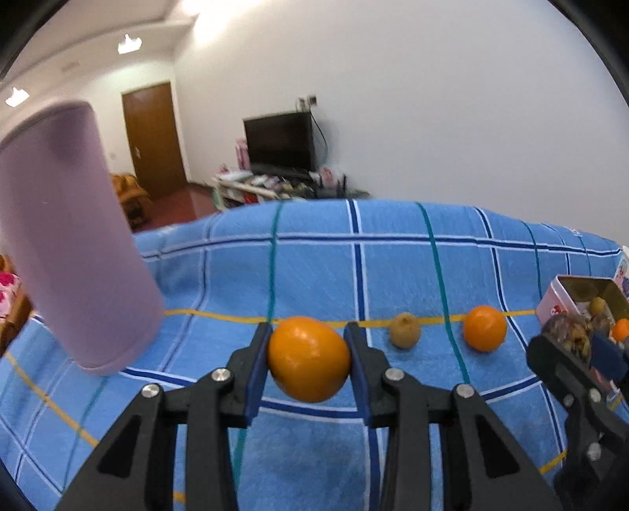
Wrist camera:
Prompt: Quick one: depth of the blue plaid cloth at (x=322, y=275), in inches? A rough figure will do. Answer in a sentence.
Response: The camera sees the blue plaid cloth at (x=322, y=275) at a depth of 8 inches.

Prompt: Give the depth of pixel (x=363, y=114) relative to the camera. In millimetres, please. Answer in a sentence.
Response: Pixel (x=363, y=114) has a depth from the camera of 1201 millimetres.

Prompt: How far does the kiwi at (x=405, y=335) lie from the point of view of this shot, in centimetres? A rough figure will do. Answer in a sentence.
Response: Seen from the camera, the kiwi at (x=405, y=335) lies at a depth of 17 centimetres.

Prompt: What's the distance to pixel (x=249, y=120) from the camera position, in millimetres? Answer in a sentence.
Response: The distance from the camera to pixel (x=249, y=120) is 1680 millimetres.

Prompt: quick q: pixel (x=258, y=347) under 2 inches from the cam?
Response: no

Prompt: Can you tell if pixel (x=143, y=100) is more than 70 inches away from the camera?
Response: yes

